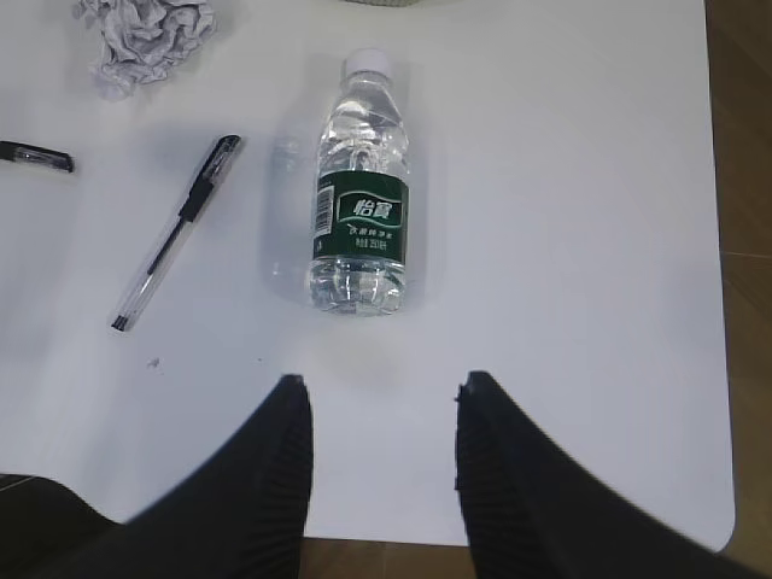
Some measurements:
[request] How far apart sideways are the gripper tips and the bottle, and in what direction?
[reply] 1.0 cm to the left
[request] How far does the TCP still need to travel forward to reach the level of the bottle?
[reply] ~23.5 cm
